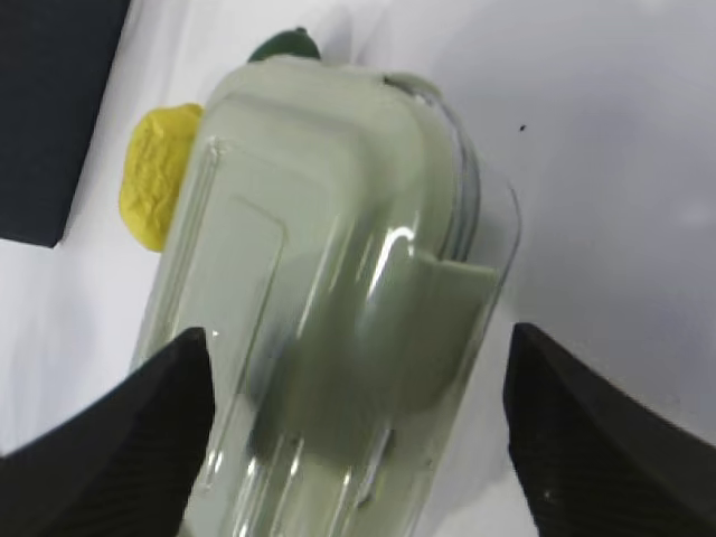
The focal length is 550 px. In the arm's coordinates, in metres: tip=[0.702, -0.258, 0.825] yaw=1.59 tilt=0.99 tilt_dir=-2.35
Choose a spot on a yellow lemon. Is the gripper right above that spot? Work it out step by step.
Yellow lemon: at (162, 139)
Spot straight below the gripper: (355, 363)
Error right in the picture ~ -0.125 m
Error up in the picture ~ 0.094 m
Picture right, in the arm's axes = (cos(yaw), sin(yaw)) = (cos(1.59), sin(1.59)) = (-0.019, 1.000)
Picture up, in the arm's axes = (-sin(yaw), cos(yaw)) = (-1.000, -0.019)
Move = error right * picture right + error up * picture up = -0.125 * (-0.019, 1.000) + 0.094 * (-1.000, -0.019) = (-0.092, -0.127) m
Goal = tip + move = (0.702, -0.258) + (-0.092, -0.127) = (0.610, -0.385) m
Length of the move = sqrt((-0.092)**2 + (-0.127)**2) = 0.157 m
Lined up (within 0.02 m)? 0.157 >= 0.02, so no
